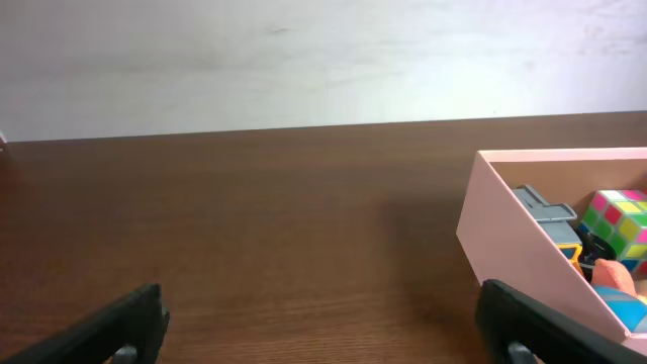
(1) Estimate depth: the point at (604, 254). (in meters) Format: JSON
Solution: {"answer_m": 0.298}
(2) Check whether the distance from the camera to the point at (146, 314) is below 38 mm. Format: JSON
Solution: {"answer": false}
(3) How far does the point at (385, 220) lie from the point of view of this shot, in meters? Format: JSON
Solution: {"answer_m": 0.387}
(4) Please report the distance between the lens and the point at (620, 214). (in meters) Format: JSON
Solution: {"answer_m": 0.296}
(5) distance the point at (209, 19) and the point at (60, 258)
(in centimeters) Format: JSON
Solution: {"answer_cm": 39.6}
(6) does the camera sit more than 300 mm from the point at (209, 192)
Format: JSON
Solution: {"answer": true}
